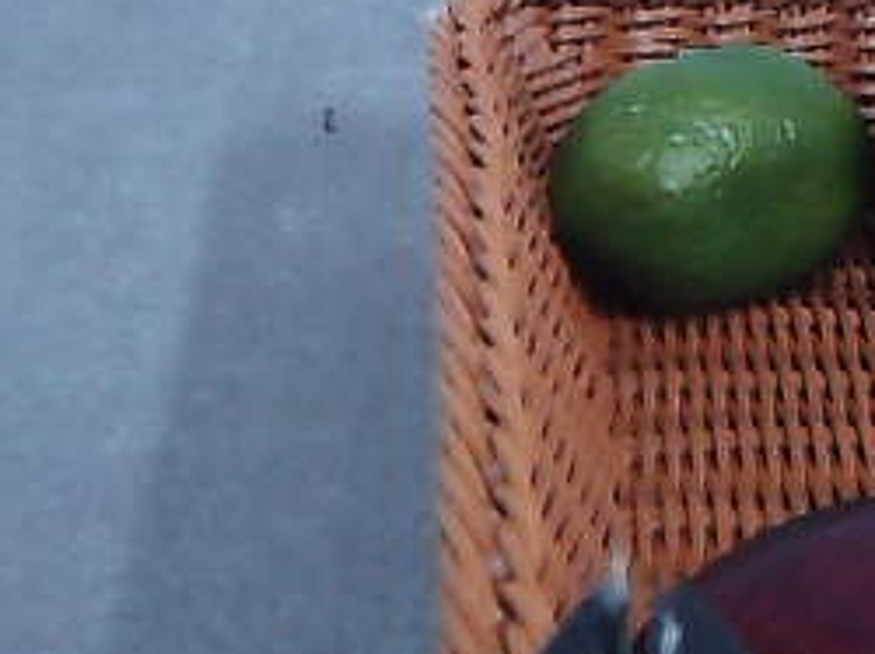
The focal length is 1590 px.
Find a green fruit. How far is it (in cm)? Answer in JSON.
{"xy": [705, 187], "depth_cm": 33.7}
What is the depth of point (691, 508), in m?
0.308
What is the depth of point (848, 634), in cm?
20.1
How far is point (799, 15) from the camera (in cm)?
41.0
